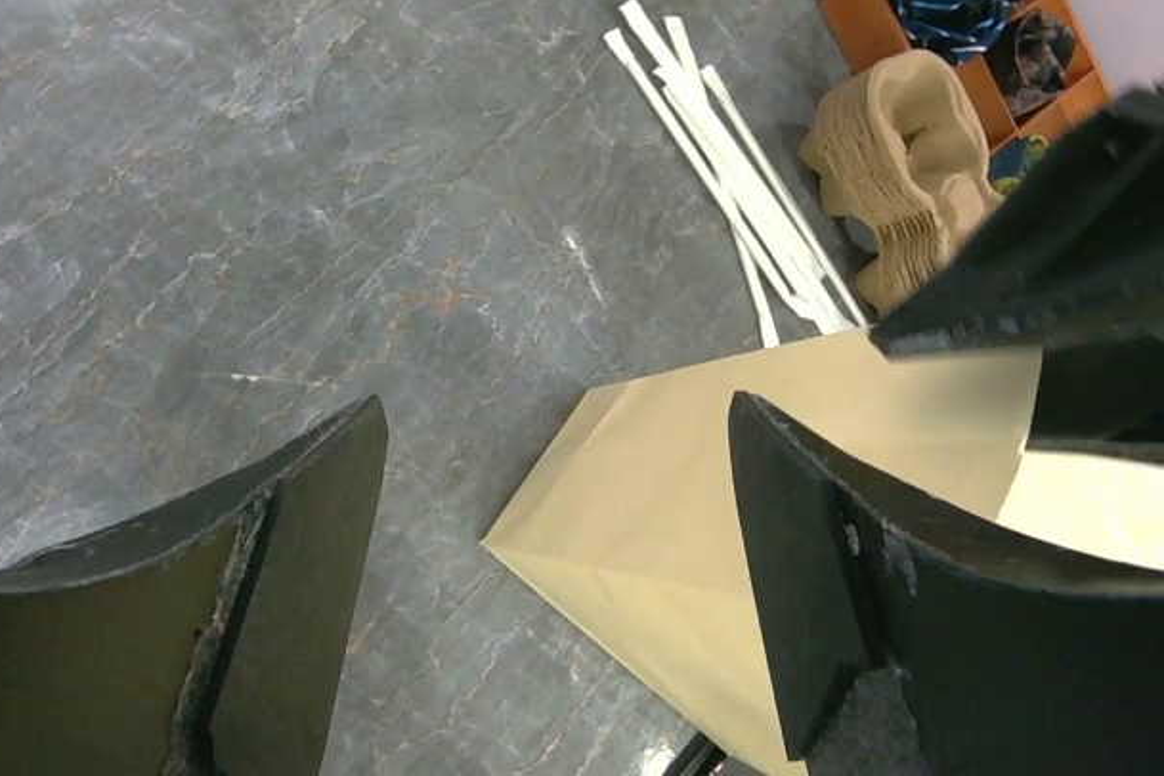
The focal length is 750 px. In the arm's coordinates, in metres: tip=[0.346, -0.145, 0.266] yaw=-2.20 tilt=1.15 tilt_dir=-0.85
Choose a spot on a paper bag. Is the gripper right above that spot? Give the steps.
Paper bag: pixel (618, 528)
Spot straight below the gripper: (340, 457)
Error right in the picture ≈ 0.094 m
Error up in the picture ≈ -0.032 m
Picture right, in the arm's axes = (cos(yaw), sin(yaw)) = (cos(-2.20), sin(-2.20)) = (-0.589, -0.808)
Picture up, in the arm's axes = (-sin(yaw), cos(yaw)) = (0.808, -0.589)
Move = error right * picture right + error up * picture up = 0.094 * (-0.589, -0.808) + (-0.032) * (0.808, -0.589) = (-0.081, -0.057) m
New position = tip + move = (0.346, -0.145) + (-0.081, -0.057) = (0.265, -0.202) m
Length of the move = sqrt((-0.081)^2 + (-0.057)^2) = 0.099 m
Lined up (within 0.02 m)? 0.099 >= 0.02, so no
